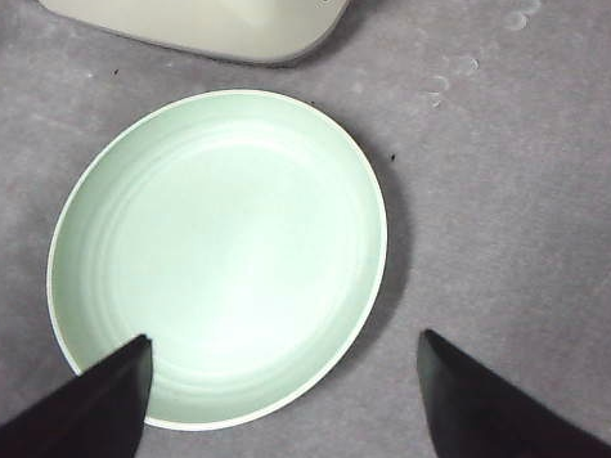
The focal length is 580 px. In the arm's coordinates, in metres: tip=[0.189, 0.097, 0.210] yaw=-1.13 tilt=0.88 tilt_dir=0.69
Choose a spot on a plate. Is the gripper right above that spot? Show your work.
Plate: pixel (95, 292)
Spot straight below the gripper: (392, 444)
Offset right in the picture ≈ -0.167 m
Offset up in the picture ≈ 0.084 m
Picture right, in the arm's axes = (cos(yaw), sin(yaw)) = (cos(-1.13), sin(-1.13)) = (0.427, -0.904)
Picture up, in the arm's axes = (-sin(yaw), cos(yaw)) = (0.904, 0.427)
Move = offset right × picture right + offset up × picture up = -0.167 × (0.427, -0.904) + 0.084 × (0.904, 0.427) = (0.005, 0.187) m
Goal = tip + move = (0.189, 0.097) + (0.005, 0.187) = (0.194, 0.284) m
Length of the move = √(0.005² + 0.187²) = 0.187 m
Lined up (within 0.02 m)? 0.187 ≥ 0.02, so no
